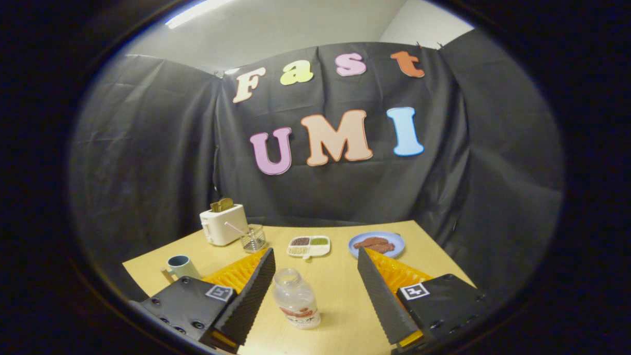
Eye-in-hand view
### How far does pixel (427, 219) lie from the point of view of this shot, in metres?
0.777 m.

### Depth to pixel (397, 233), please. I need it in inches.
24.2 in.

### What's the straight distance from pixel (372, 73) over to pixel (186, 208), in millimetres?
1691 mm.

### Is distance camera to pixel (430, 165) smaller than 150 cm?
Yes.

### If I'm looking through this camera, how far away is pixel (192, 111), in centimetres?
102.9 cm.

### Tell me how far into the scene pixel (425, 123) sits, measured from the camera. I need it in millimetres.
748 mm.

